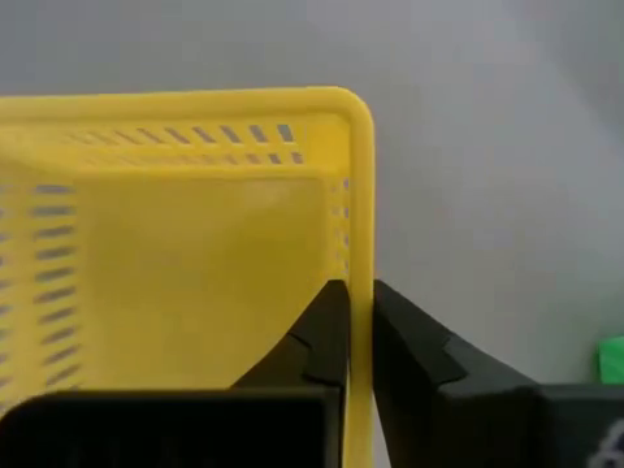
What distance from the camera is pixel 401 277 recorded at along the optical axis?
0.167 metres

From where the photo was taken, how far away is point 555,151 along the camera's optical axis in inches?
6.58

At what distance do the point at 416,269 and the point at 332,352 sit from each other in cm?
10.6

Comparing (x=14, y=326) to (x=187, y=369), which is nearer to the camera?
(x=14, y=326)

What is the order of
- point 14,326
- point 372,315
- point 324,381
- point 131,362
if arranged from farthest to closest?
point 131,362, point 14,326, point 372,315, point 324,381

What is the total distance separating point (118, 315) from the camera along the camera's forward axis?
157 millimetres

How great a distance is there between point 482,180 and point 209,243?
108mm

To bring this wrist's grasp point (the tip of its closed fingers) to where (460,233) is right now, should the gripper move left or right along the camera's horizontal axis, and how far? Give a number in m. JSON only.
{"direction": "right", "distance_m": 0.046}

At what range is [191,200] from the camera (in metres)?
0.152

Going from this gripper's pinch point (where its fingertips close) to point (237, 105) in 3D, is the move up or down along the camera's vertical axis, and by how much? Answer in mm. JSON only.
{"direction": "up", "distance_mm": 46}

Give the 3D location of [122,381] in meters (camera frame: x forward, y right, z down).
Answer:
(0.161, -0.071, 0.056)

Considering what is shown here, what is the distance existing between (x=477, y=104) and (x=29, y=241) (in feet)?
0.546

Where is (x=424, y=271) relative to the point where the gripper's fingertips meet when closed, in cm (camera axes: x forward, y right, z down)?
(5.9, 3.1, -0.4)

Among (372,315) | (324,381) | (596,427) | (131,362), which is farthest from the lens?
(131,362)

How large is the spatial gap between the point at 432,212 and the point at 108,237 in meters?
0.121

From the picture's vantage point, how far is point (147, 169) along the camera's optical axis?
0.148 m

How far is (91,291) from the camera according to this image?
6.15 inches

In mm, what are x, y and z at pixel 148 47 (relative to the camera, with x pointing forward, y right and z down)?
(153, -59, -67)

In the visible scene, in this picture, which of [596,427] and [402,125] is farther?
[402,125]

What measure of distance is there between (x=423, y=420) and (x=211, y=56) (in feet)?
0.461

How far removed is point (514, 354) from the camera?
17.3 cm

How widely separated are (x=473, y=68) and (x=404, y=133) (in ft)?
0.122

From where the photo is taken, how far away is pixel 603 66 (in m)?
0.165

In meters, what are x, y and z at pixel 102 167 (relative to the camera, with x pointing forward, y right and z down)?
(0.145, -0.071, -0.023)

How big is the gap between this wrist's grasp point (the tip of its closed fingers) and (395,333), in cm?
3.2

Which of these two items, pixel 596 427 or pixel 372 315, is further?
pixel 372 315

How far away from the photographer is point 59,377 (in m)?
0.152
